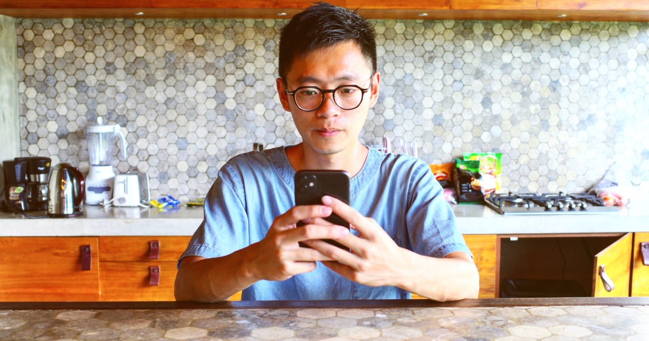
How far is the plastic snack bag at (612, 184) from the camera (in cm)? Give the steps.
Edge pixels: (616, 162), (589, 194)
Actual size ≈ 20.0 cm
Size in the image = √((616 − 589)² + (194 − 162)²) = 42 px
Focal length ≈ 520 px
Depth = focal length × actual size / size in the image = 520 × 20.0 / 42 = 247.6 cm
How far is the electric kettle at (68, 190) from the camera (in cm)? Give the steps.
Edge pixels: (66, 163), (66, 217)
Actual size ≈ 22.1 cm
Size in the image = 217 − 163 = 54 px
Depth = focal length × actual size / size in the image = 520 × 22.1 / 54 = 212.8 cm
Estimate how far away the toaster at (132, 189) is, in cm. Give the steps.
Edge pixels: (113, 190), (149, 190)
Actual size ≈ 16.8 cm
Size in the image = 149 − 113 = 36 px
Depth = focal length × actual size / size in the image = 520 × 16.8 / 36 = 242.7 cm
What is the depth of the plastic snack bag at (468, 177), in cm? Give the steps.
Edge pixels: (465, 159), (469, 203)
Actual size ≈ 20.6 cm
Size in the image = √((469 − 465)² + (203 − 159)²) = 44 px
Depth = focal length × actual size / size in the image = 520 × 20.6 / 44 = 243.5 cm
